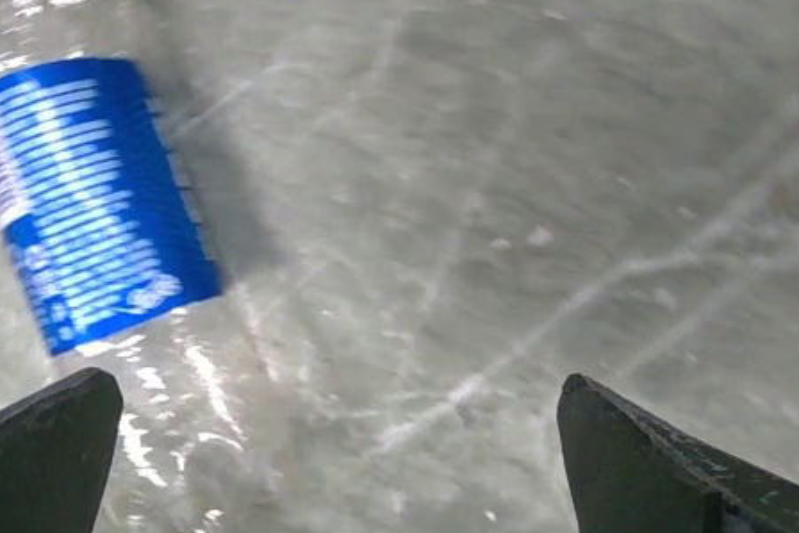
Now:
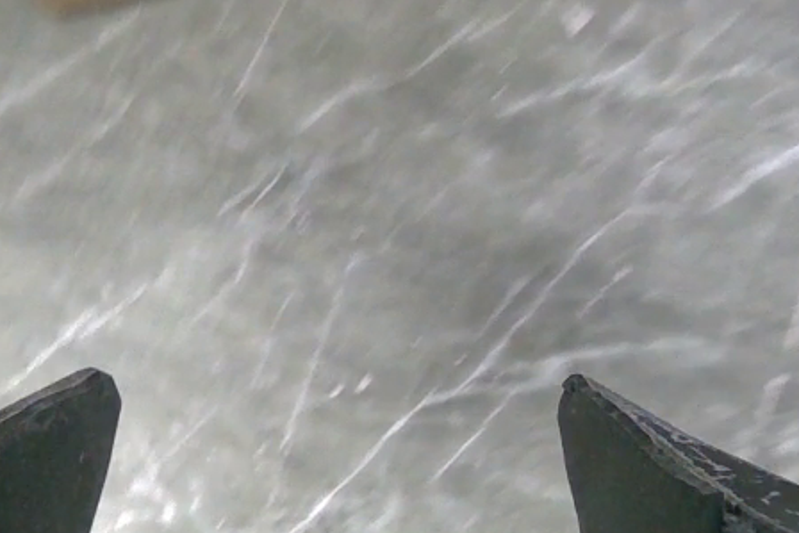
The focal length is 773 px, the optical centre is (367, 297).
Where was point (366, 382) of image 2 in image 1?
[543, 233]
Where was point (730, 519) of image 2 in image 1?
on the gripper
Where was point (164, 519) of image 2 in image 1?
[267, 381]
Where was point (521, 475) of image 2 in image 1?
[750, 379]
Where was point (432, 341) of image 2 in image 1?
[649, 182]
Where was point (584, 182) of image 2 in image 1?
out of view
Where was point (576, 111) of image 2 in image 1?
out of view
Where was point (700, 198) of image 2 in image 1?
out of view
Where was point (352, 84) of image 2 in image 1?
out of view
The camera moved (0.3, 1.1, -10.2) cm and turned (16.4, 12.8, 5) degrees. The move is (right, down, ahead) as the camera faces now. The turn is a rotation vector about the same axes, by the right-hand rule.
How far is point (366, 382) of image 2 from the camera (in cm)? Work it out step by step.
Same point in image 1: (543, 233)
Lens distortion: small
Without the rotation = (543, 233) rotated by (-16.4, -12.8, -5) degrees = (371, 449)
Shift in y = 449 - 382 = 67 px
Pixels from centre = 449 - 297 = 152 px
Depth = (focal length * move down - pixels from centre * move ahead) / shift = (773 * 1.1 - 152 * (-10.2)) / 67 = (850.3 - (-1550.4)) / 67 = 2400.7 / 67 = 35.8 cm
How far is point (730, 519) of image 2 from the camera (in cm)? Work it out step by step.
Same point in image 1: it moves with the camera, so can't triangulate
Estimated depth: about 8.1 cm
